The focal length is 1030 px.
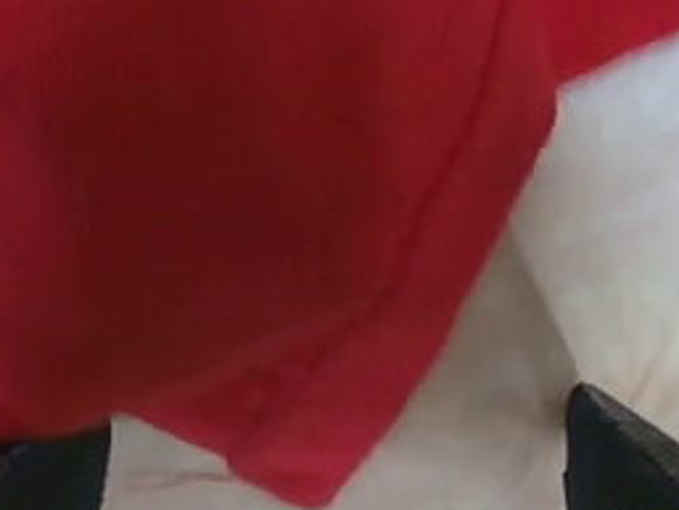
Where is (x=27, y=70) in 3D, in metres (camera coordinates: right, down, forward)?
(-0.038, -0.023, 0.127)

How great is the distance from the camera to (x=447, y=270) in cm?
13.9

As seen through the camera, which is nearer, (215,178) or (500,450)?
(215,178)

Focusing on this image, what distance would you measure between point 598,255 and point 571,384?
0.066 ft

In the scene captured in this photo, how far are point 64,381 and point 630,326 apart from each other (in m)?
0.079

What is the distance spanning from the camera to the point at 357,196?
131mm

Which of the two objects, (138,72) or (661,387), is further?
(661,387)

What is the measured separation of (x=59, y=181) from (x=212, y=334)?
28 mm

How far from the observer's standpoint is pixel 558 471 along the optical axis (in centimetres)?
15.4

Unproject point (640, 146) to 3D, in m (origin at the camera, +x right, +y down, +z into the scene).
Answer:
(0.040, -0.014, 0.137)

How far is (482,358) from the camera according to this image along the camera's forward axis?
0.486 ft

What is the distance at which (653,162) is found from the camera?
0.138m

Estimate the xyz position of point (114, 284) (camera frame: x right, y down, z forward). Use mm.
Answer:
(-30, 4, 136)

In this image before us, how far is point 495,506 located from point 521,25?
0.238 feet

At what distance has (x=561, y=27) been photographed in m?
0.131

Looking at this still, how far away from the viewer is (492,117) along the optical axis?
0.131 meters

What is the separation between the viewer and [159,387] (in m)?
0.142

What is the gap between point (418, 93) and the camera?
12.7cm

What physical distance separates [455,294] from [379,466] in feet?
0.101

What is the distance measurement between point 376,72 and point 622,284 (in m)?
0.047
